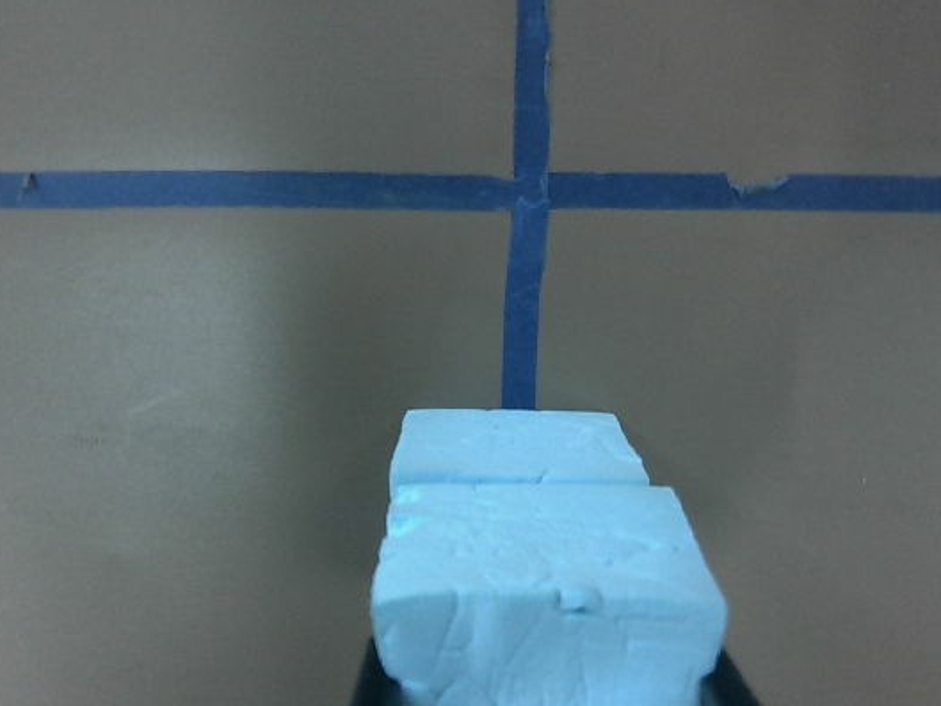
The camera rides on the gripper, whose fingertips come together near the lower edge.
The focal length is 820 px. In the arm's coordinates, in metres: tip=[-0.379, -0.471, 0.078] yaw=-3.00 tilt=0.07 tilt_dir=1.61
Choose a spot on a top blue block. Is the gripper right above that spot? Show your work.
Top blue block: at (546, 635)
Where the gripper would land: (540, 677)
Error right in the image ≈ 0.000 m
Error up in the image ≈ 0.017 m
Image right, in the arm's axes = (cos(yaw), sin(yaw)) = (cos(-3.00), sin(-3.00)) = (-0.990, -0.141)
Image up, in the arm's axes = (-sin(yaw), cos(yaw)) = (0.141, -0.990)
Move = error right * image right + error up * image up = 0.000 * (-0.990, -0.141) + 0.017 * (0.141, -0.990) = (0.002, -0.017) m
Target = tip + move = (-0.379, -0.471) + (0.002, -0.017) = (-0.377, -0.488) m
Distance to move = sqrt(0.002^2 + (-0.017)^2) = 0.017 m
Lined up (within 0.02 m)? 0.017 < 0.02, so yes
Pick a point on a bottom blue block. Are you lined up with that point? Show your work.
Bottom blue block: at (516, 449)
Where the gripper would land: (540, 677)
Error right in the image ≈ -0.003 m
Error up in the image ≈ 0.031 m
Image right, in the arm's axes = (cos(yaw), sin(yaw)) = (cos(-3.00), sin(-3.00)) = (-0.990, -0.141)
Image up, in the arm's axes = (-sin(yaw), cos(yaw)) = (0.141, -0.990)
Move = error right * image right + error up * image up = -0.003 * (-0.990, -0.141) + 0.031 * (0.141, -0.990) = (0.007, -0.030) m
Target = tip + move = (-0.379, -0.471) + (0.007, -0.030) = (-0.372, -0.501) m
Distance to move = sqrt(0.007^2 + (-0.030)^2) = 0.031 m
Lined up (within 0.02 m)? 0.031 >= 0.02, so no
